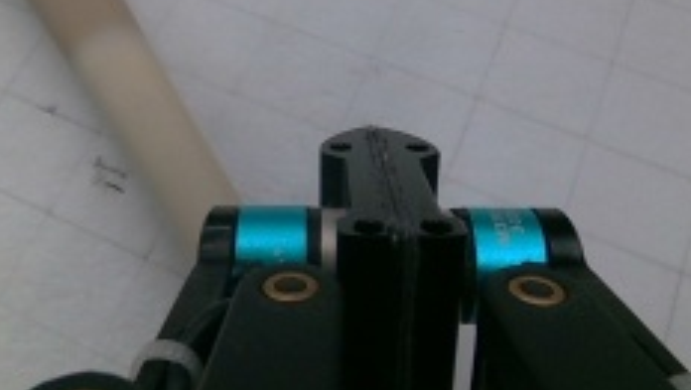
Prompt: I'd like to know which is nearer the camera: the surface at (346,192) or the surface at (168,373).
Response: The surface at (168,373) is nearer the lens.

Prompt: please estimate depth for the surface at (1,49)
Response: That's 14.1 cm.

Prompt: Between the surface at (647,55) and the surface at (168,373), how far is it?
Response: Best guess: 12.5 cm.

